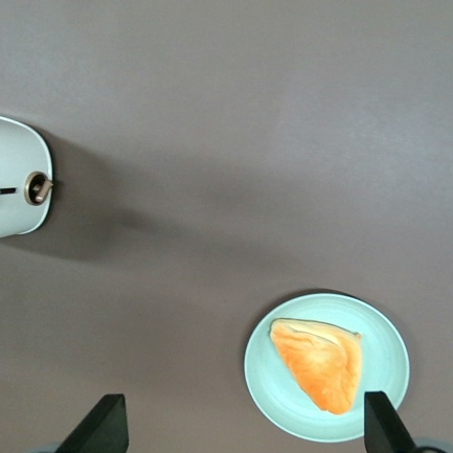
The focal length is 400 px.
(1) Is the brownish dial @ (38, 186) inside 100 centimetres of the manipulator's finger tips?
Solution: yes
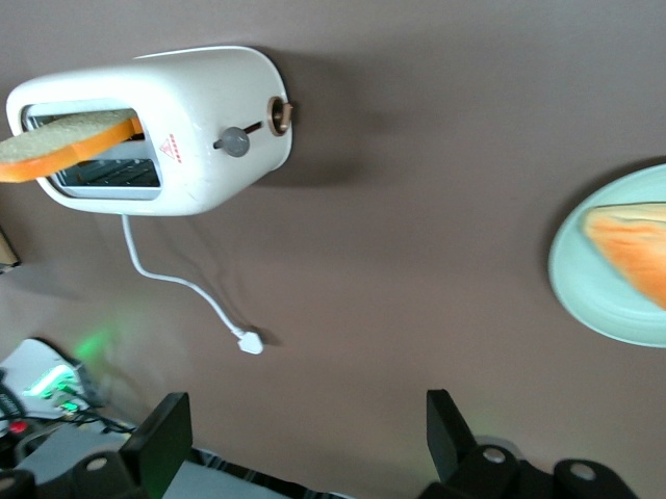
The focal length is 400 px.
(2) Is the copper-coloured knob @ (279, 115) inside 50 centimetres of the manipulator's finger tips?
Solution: yes
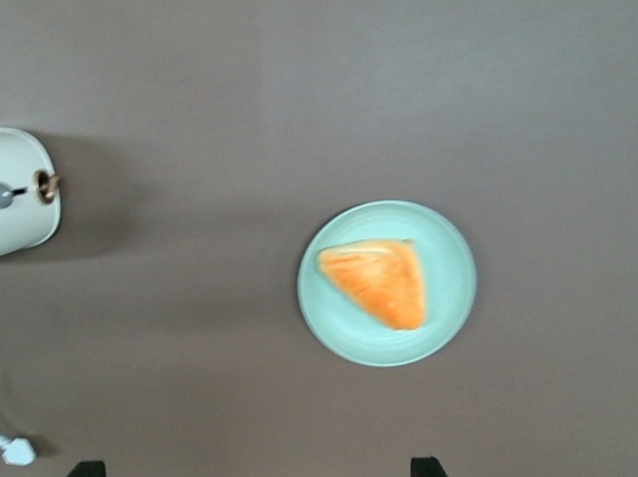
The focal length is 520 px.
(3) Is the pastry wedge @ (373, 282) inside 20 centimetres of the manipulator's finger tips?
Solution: no
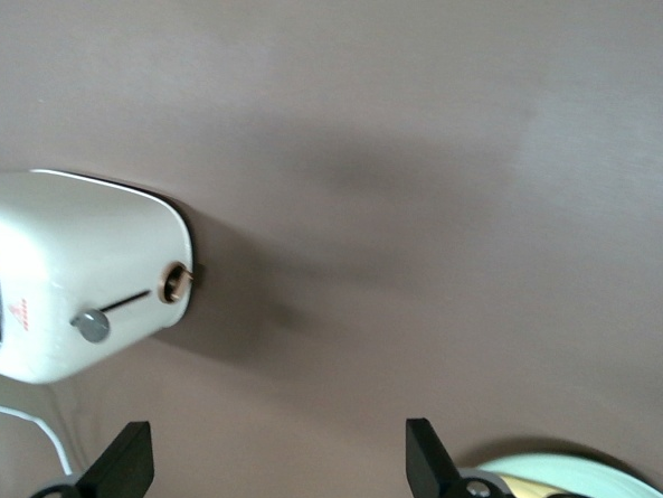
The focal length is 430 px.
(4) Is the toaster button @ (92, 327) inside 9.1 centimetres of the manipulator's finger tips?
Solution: no
